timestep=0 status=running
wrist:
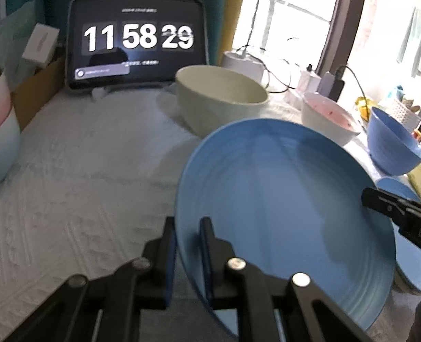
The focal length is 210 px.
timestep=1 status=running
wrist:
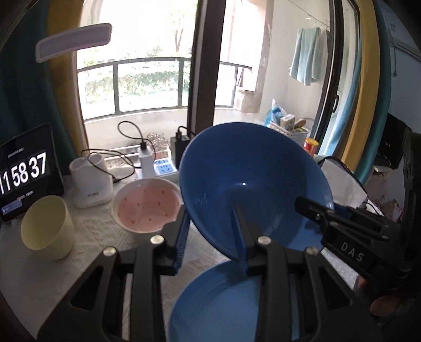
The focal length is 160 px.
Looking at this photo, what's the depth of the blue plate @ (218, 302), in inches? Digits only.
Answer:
6.1
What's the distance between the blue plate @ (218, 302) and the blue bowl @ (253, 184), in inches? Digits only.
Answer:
6.5
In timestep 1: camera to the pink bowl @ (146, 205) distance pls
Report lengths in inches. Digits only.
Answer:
11.2
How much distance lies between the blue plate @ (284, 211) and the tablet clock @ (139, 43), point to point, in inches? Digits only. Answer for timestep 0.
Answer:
12.8
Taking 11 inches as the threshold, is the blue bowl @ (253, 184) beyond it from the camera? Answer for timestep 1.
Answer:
No
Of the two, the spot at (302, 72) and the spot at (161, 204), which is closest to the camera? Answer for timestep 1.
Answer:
spot at (161, 204)
